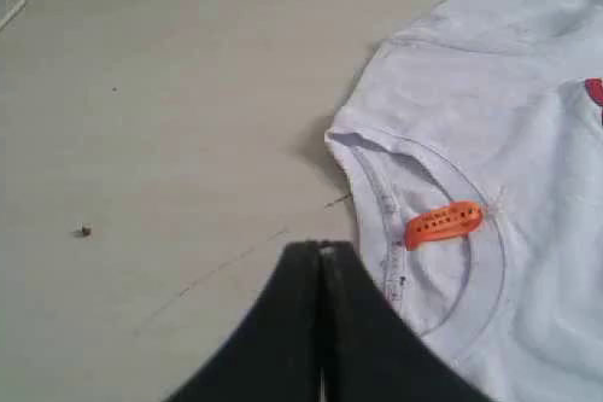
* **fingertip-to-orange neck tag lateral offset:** right by 77 millimetres
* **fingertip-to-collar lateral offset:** right by 42 millimetres
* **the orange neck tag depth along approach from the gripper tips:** 208 millimetres
